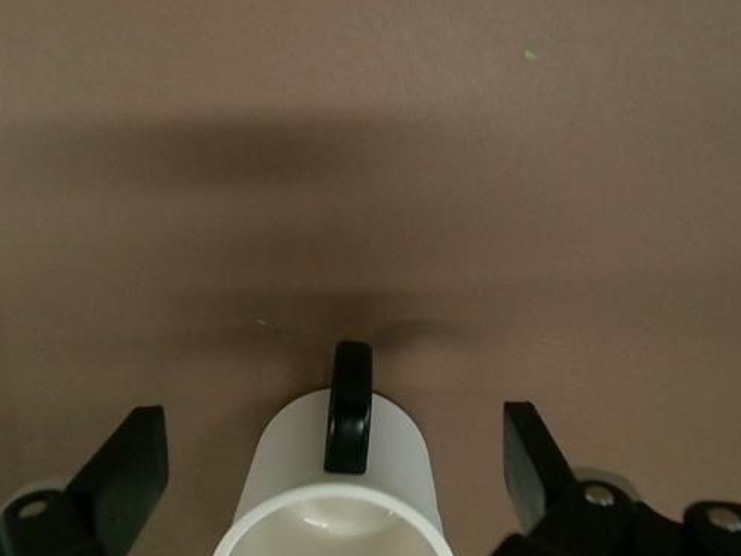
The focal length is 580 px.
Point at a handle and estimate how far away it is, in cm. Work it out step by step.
Location: (350, 395)
Endpoints: (344, 474), (356, 341)
Span in pixels = sqrt((356 - 344)^2 + (474 - 341)^2) = 134 px
Real span: about 5.6 cm
Depth = focal length * real span / span in pixels = 580 * 5.6 / 134 = 24.2 cm
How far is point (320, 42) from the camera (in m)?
0.26
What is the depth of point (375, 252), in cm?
27.3
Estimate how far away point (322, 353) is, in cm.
28.3
